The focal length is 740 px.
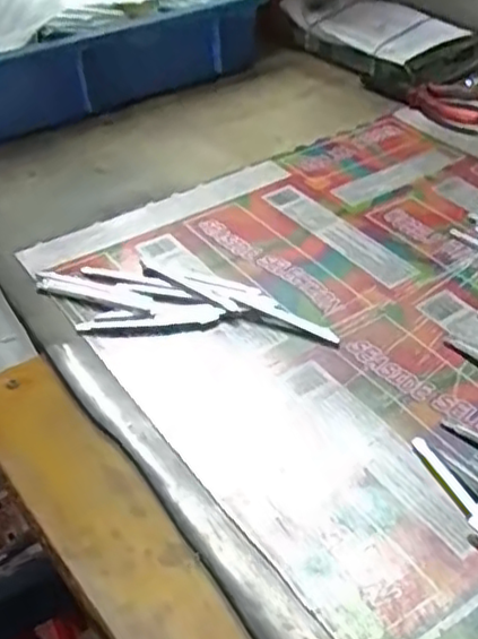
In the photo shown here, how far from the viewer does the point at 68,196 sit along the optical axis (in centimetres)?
62.4

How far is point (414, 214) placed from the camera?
22.49 inches

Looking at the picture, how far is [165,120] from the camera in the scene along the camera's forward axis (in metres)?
0.725

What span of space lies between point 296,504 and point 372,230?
0.256 metres

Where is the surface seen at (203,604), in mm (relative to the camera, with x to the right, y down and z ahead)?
(-16, 130, 331)

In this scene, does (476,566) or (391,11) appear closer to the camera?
(476,566)

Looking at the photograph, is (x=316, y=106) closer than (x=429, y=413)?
No

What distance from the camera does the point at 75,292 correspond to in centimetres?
52.1

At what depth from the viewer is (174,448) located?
1.330 feet

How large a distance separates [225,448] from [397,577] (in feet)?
0.374

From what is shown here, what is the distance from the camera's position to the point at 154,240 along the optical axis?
56.6 cm

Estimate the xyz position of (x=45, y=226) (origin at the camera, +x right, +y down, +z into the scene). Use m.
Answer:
(-0.147, -0.070, 0.583)

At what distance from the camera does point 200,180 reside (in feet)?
2.120

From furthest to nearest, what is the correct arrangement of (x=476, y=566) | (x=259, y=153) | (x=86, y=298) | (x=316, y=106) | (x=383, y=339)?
1. (x=316, y=106)
2. (x=259, y=153)
3. (x=86, y=298)
4. (x=383, y=339)
5. (x=476, y=566)

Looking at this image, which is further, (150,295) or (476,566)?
(150,295)

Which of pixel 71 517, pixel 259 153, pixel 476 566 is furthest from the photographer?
pixel 259 153

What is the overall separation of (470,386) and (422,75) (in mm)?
415

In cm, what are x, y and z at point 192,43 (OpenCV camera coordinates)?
(-4.4, -26.5, 74.5)

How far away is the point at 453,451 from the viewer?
386 mm

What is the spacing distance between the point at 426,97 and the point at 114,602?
547 millimetres

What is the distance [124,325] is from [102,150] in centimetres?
24.9

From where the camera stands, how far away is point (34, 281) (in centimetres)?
53.2

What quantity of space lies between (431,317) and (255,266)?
0.132 meters
